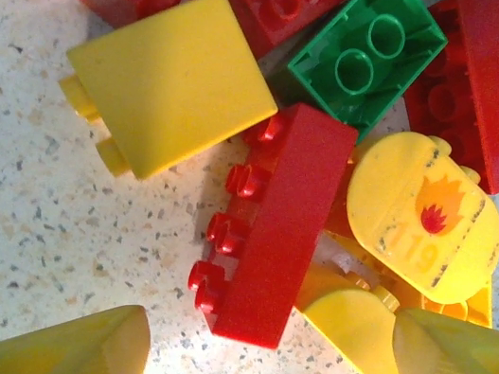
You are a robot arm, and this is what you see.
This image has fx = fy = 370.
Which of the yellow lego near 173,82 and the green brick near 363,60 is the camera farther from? the green brick
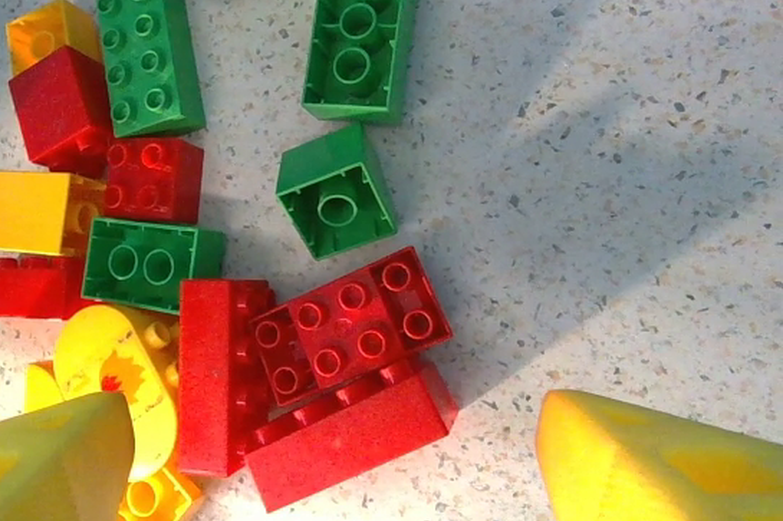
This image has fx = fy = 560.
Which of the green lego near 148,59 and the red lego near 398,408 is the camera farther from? the green lego
